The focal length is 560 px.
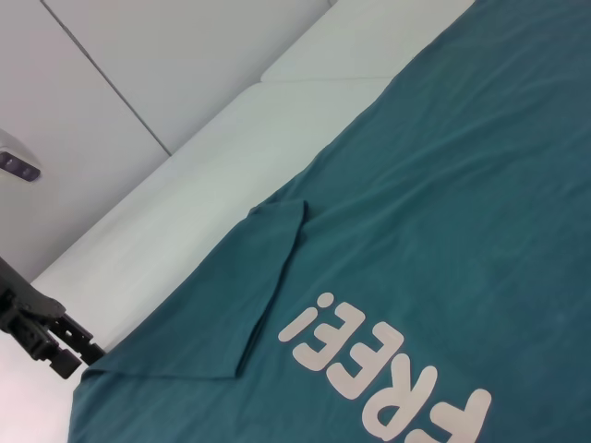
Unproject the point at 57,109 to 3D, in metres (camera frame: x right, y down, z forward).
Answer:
(-0.346, -0.163, 0.805)

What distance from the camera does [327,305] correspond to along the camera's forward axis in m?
0.415

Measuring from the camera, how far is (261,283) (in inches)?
18.86

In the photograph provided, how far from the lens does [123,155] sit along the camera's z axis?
0.867 meters

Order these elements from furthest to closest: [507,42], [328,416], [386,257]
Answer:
[507,42] > [386,257] > [328,416]

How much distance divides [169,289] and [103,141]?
0.370m

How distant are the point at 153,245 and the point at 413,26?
1.405 ft

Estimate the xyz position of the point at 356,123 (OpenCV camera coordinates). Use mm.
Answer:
(60, -107, 596)

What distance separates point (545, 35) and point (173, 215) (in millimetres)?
462

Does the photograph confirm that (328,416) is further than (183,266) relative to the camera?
No

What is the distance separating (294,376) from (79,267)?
47.6 centimetres

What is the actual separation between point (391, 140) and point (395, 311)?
0.698 ft

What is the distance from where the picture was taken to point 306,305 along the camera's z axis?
42.8 cm

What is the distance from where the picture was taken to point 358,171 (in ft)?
1.724

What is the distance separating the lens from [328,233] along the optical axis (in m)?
0.478

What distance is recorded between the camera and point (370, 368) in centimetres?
35.0

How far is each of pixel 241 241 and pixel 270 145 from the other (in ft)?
0.664

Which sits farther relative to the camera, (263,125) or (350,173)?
(263,125)

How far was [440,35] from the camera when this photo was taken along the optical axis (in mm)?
647

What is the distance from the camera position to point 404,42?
0.700 meters

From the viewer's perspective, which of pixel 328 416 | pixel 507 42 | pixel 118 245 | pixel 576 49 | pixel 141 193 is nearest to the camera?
pixel 328 416

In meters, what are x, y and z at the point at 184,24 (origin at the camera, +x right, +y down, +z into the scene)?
(-0.181, -0.309, 0.876)

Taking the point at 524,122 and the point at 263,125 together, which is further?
the point at 263,125
